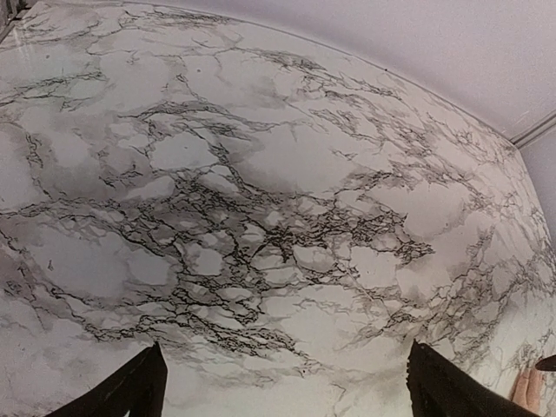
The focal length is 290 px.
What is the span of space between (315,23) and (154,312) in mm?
447

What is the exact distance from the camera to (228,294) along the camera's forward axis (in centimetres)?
21.0

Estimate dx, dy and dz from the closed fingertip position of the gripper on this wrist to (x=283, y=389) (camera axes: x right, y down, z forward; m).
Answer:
(-0.001, 0.079, 0.102)

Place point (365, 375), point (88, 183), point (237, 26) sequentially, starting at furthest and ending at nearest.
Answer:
point (237, 26) > point (365, 375) > point (88, 183)

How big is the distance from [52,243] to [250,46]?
31.6 centimetres

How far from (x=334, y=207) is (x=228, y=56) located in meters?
0.22

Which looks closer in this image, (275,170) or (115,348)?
(115,348)

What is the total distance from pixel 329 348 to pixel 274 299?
0.206 ft

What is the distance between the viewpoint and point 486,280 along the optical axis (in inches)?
13.41

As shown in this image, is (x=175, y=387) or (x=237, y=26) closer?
(x=175, y=387)

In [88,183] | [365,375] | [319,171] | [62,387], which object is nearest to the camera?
[62,387]

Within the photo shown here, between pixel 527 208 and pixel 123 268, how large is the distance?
2.463 feet

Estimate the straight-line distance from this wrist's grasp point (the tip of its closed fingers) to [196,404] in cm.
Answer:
12.5

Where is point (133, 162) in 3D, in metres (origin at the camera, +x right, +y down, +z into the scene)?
(-0.124, -0.043, 0.219)

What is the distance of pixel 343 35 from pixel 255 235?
0.38 metres

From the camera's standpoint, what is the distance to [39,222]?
0.557 feet

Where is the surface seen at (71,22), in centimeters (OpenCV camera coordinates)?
(-26.5, -24.0, 24.6)

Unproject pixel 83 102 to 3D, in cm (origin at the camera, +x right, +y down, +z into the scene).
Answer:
(-18.8, -10.5, 21.9)

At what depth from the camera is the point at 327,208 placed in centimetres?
27.6

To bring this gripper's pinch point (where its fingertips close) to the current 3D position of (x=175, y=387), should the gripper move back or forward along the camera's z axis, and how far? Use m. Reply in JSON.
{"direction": "forward", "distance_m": 0.075}

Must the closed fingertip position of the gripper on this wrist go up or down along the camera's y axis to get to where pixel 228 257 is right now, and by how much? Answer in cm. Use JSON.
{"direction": "up", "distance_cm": 2.0}

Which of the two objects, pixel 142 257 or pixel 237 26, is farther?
pixel 237 26

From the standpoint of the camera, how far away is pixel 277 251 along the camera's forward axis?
23.9 centimetres

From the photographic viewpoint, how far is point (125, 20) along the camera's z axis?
10.91 inches

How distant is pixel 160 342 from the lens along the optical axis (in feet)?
0.58

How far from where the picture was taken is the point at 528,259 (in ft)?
1.41

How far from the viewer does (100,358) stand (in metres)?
0.16
